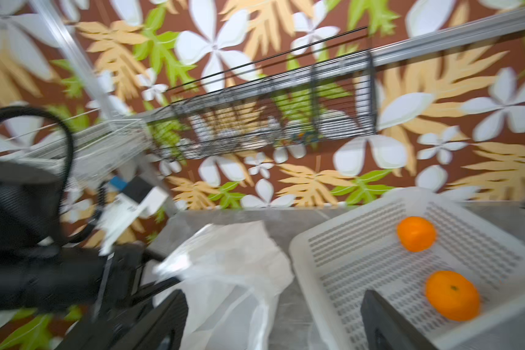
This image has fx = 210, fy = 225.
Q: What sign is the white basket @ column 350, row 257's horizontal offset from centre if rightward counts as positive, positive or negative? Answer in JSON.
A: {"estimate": "positive"}
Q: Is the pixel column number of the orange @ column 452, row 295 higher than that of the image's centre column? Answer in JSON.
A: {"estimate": "yes"}
